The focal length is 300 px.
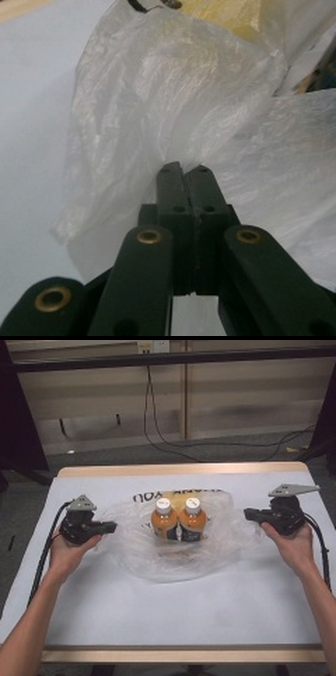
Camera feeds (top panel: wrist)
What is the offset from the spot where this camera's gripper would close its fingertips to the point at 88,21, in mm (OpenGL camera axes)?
(-74, 137, -151)

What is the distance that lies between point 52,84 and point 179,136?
127mm

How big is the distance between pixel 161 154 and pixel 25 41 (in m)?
0.184

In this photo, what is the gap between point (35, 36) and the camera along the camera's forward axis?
244 mm

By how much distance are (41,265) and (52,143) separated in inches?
2.97

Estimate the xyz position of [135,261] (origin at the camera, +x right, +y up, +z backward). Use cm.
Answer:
(-0.7, -2.0, -6.3)

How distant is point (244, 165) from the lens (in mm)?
151

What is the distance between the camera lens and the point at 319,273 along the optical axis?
14.5 centimetres

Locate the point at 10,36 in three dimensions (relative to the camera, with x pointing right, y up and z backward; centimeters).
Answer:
(-13.0, 10.8, -24.3)

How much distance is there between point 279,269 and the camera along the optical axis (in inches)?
2.42

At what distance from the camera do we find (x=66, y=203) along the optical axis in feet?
0.537

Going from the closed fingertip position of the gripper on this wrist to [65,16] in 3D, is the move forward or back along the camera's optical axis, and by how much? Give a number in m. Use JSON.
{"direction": "forward", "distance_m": 0.154}

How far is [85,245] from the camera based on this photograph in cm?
15.2

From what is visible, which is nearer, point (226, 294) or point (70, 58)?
point (226, 294)

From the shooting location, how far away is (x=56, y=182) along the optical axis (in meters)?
0.173

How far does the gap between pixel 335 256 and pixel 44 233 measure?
5.72 inches

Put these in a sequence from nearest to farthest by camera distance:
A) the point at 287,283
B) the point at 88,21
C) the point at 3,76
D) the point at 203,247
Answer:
the point at 287,283, the point at 203,247, the point at 3,76, the point at 88,21

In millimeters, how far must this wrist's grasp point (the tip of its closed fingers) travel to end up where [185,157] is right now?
24

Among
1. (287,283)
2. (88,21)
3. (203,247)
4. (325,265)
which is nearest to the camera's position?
(287,283)

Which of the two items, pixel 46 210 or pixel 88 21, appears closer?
pixel 46 210

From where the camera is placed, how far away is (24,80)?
214 mm

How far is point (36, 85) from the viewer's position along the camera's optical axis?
0.696 ft

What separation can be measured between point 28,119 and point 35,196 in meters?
0.058

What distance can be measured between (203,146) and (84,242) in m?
0.077

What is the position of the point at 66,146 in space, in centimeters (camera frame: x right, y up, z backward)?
(-6.3, 1.4, -18.6)

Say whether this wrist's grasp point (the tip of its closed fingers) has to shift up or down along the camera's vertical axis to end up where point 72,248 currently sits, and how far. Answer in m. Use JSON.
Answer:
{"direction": "down", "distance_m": 0.033}

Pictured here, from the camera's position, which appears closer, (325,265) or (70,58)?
(325,265)
